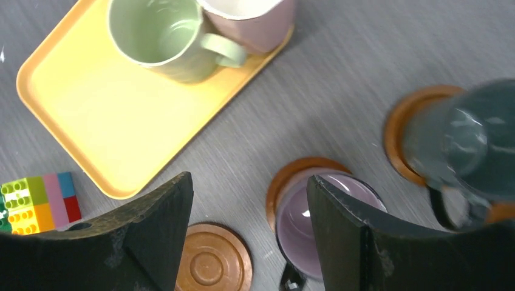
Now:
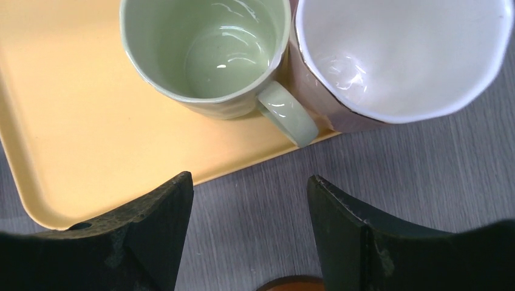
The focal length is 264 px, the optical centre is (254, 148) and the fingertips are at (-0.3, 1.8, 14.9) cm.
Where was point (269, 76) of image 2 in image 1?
[199, 30]
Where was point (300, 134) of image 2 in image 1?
[234, 55]
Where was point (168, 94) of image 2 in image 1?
[144, 64]
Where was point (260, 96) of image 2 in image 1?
[201, 44]
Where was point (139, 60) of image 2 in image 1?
[123, 48]
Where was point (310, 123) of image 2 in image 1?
[238, 46]
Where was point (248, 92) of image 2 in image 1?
[192, 44]
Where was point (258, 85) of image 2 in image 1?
[196, 38]
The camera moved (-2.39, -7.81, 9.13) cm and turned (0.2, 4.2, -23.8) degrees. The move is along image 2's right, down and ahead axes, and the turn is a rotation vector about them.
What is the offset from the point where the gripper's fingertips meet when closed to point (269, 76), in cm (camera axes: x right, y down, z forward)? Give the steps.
Match in image 1: (199, 30)
Lens distortion: small
With the camera's turn undone = (199, 30) rotated by (-0.2, -4.2, 23.8) degrees = (232, 14)
Parallax in y = 14 - 76 = -62 px
Pixels from centre = 14 - 148 = -134 px
Depth = (focal length * move down - pixels from centre * move ahead) / parallax = (264 * (-7.81) - (-134) * 9.13) / (-62) = (-2061.84 - (-1223.42)) / (-62) = -838.42 / (-62) = 13.5 cm
Right of the camera = (x - centre x) * depth / focal length = (269 - 254) * 13.5 / 264 = 0.8 cm
Down from the camera = (y - centre y) * depth / focal length = (76 - 148) * 13.5 / 264 = -3.7 cm
From the fingertips = (right, down, depth) - fingertips = (0.8, -3.7, 13.5) - (-0.3, 1.8, 14.9) = (1.1, -5.5, -1.4) cm
Between the fingers? no
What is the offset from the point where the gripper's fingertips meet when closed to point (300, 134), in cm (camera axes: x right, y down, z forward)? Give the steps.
Match in image 1: (234, 55)
Lens distortion: small
With the camera's turn undone = (234, 55) rotated by (-0.2, -4.2, 23.8) degrees = (254, 52)
Parallax in y = 52 - 134 = -82 px
Pixels from centre = 52 - 148 = -96 px
Depth = (focal length * move down - pixels from centre * move ahead) / parallax = (264 * (-7.81) - (-96) * 9.13) / (-82) = (-2061.84 - (-876.48)) / (-82) = -1185.36 / (-82) = 14.5 cm
Right of the camera = (x - centre x) * depth / focal length = (300 - 254) * 14.5 / 264 = 2.5 cm
Down from the camera = (y - centre y) * depth / focal length = (134 - 148) * 14.5 / 264 = -0.8 cm
From the fingertips = (right, down, depth) - fingertips = (2.5, -0.8, 14.5) - (-0.3, 1.8, 14.9) = (2.8, -2.6, -0.4) cm
Between the fingers? no
